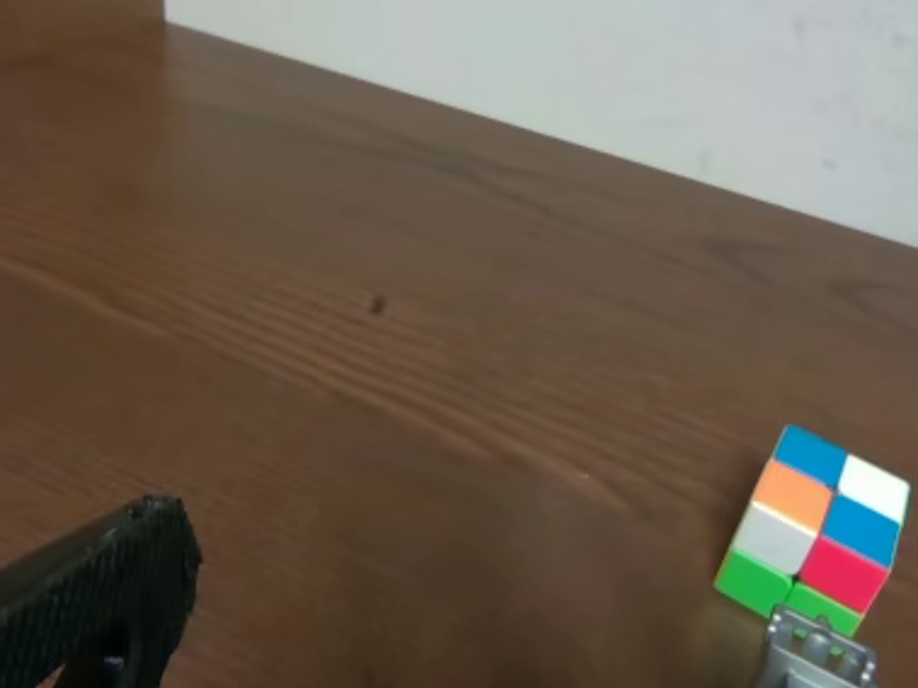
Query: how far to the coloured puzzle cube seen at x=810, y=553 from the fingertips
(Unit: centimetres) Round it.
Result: roughly 21 cm
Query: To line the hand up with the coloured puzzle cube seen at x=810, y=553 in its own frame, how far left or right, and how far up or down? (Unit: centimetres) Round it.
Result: 9 cm right / 14 cm down
